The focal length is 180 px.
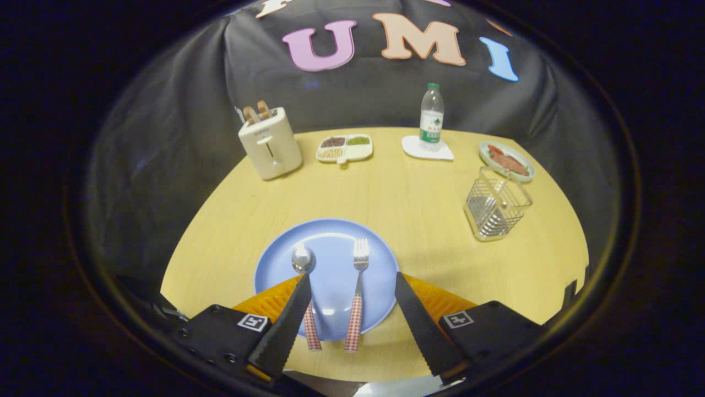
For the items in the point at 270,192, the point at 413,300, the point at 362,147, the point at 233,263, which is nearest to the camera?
the point at 413,300

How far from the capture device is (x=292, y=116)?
669mm

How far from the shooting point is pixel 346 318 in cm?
18.9

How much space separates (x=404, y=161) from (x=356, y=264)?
346 mm

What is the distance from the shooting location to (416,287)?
119mm

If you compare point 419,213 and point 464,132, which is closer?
point 419,213

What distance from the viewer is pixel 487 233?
25.1 cm

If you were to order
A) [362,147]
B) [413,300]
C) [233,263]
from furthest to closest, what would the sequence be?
[362,147], [233,263], [413,300]

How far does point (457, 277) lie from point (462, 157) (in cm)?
43.0

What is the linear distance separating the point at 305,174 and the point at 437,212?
33.2 cm

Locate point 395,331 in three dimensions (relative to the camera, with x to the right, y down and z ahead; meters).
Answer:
(0.051, 0.185, 0.174)

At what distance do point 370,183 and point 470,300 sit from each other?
0.332 metres

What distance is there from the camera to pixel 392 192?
0.373 m

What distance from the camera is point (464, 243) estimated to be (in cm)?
26.6

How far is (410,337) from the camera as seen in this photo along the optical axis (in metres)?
0.164

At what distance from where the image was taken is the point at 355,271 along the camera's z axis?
0.806 ft

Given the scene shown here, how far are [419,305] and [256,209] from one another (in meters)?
0.396

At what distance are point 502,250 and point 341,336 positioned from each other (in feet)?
1.014

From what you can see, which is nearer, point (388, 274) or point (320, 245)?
point (388, 274)

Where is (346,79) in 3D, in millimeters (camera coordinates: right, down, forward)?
(-37, -554, 526)

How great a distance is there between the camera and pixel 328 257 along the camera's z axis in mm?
266

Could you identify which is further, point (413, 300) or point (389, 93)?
point (389, 93)

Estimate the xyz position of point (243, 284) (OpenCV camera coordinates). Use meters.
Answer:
(-0.194, 0.156, 0.241)
